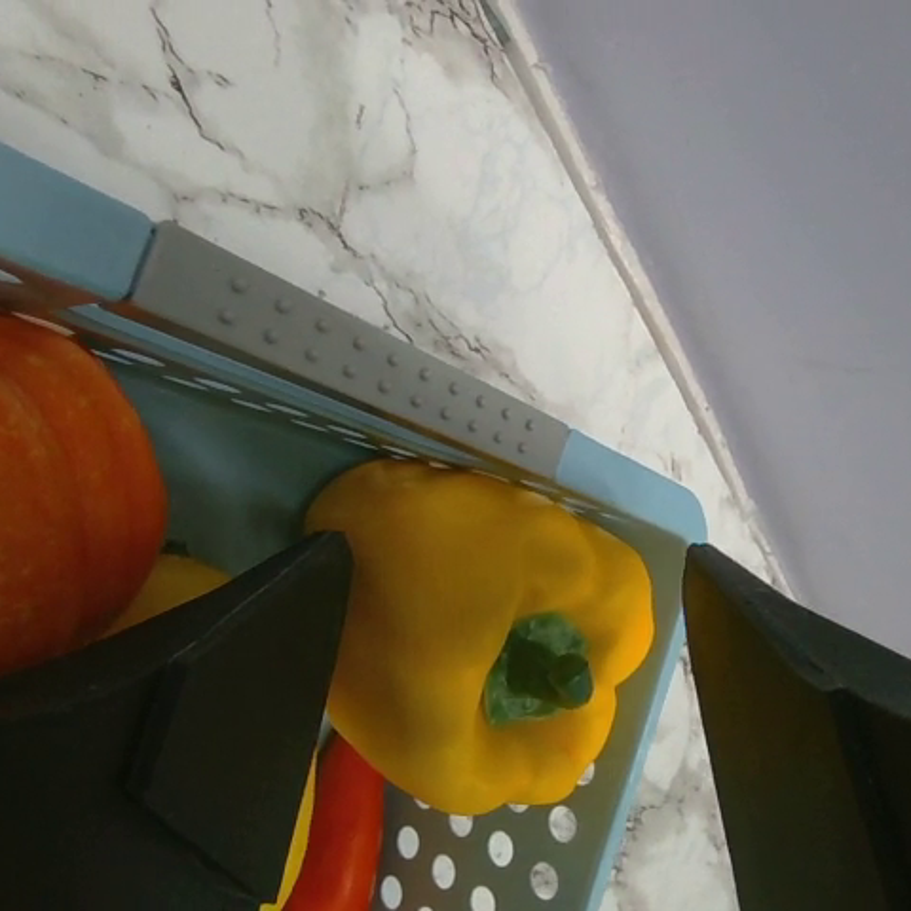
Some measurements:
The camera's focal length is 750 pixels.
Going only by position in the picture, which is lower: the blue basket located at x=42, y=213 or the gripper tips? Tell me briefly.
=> The gripper tips are lower in the picture.
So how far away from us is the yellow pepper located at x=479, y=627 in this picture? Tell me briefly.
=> The camera is separated from the yellow pepper located at x=479, y=627 by 14.0cm.
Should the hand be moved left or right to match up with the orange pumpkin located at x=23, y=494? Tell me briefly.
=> Compared with the jaws, the orange pumpkin located at x=23, y=494 is off to the left.
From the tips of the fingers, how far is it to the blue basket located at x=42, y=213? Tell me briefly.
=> The gap from the gripper tips to the blue basket located at x=42, y=213 is around 9.6cm.
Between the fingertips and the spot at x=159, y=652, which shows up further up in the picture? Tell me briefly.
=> The fingertips are further up in the picture.
